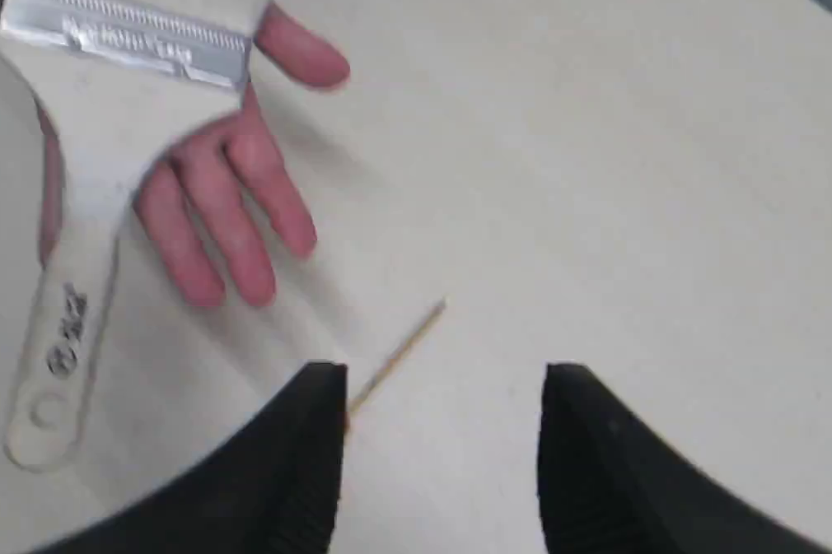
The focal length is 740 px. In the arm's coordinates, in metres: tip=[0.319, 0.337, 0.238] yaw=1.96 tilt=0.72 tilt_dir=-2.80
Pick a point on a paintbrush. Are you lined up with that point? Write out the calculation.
Paintbrush: at (127, 48)
Going straight down, the gripper lands at: (411, 485)
Gap right in the image: about -0.097 m
Gap up in the image: about 0.123 m
Image right, in the arm's axes = (cos(yaw), sin(yaw)) = (cos(1.96), sin(1.96)) = (-0.379, 0.925)
Image up, in the arm's axes = (-sin(yaw), cos(yaw)) = (-0.925, -0.379)
Move = gap right * image right + gap up * image up = -0.097 * (-0.379, 0.925) + 0.123 * (-0.925, -0.379) = (-0.077, -0.136) m
New position = tip + move = (0.319, 0.337) + (-0.077, -0.136) = (0.242, 0.201) m
Distance to move = sqrt((-0.077)^2 + (-0.136)^2) = 0.156 m
Lined up (within 0.02 m)? 0.156 >= 0.02, so no
